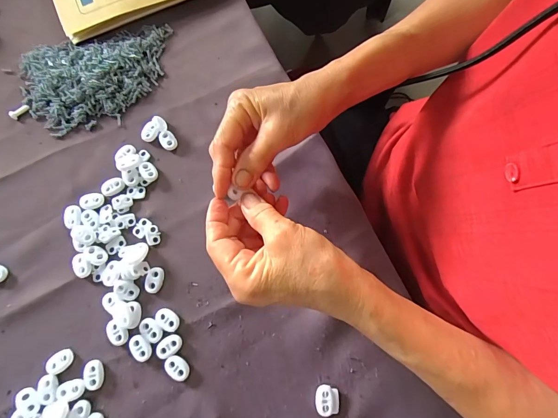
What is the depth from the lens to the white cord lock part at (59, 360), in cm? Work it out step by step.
Edges: (46, 372), (73, 352)
Real size across the view: about 2.9 cm
Size in pixels = sqrt((73 - 46)^2 + (372 - 352)^2) = 34 px
Focal length: about 350 px
Distance from the camera = focal length * real size / size in pixels = 350 * 2.9 / 34 = 29.9 cm
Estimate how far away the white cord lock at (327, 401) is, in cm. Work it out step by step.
Edges: (326, 384), (326, 417)
Real size across the view: about 2.8 cm
Size in pixels = 417 - 384 = 33 px
Distance from the camera = focal length * real size / size in pixels = 350 * 2.8 / 33 = 29.7 cm
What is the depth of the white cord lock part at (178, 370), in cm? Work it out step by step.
Edges: (177, 355), (177, 382)
Real size across the view: about 2.3 cm
Size in pixels = 382 - 355 = 27 px
Distance from the camera = focal length * real size / size in pixels = 350 * 2.3 / 27 = 29.8 cm
